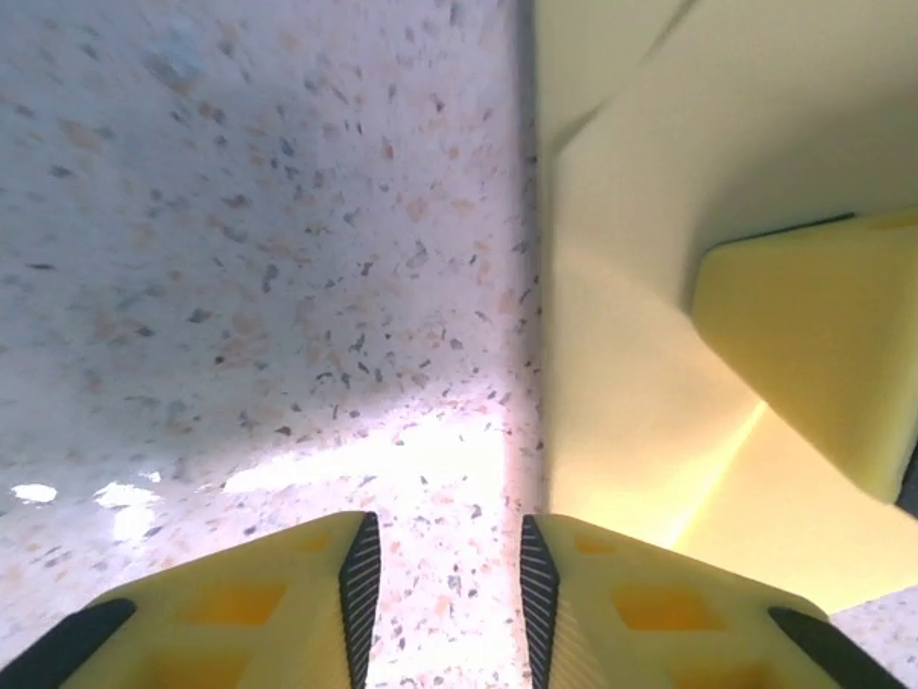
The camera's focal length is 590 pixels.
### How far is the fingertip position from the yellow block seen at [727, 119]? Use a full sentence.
From the fingertips, the distance to the yellow block seen at [727, 119] comes to 8.0 centimetres.

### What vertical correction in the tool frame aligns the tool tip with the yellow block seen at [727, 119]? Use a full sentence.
The up/down offset of the yellow block seen at [727, 119] from the tool axis, in the gripper frame, is 5.9 centimetres up.

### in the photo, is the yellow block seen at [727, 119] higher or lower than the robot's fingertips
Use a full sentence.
The yellow block seen at [727, 119] is higher in the photo.

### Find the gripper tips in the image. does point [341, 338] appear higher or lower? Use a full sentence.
In the image, point [341, 338] appears higher than the gripper tips.

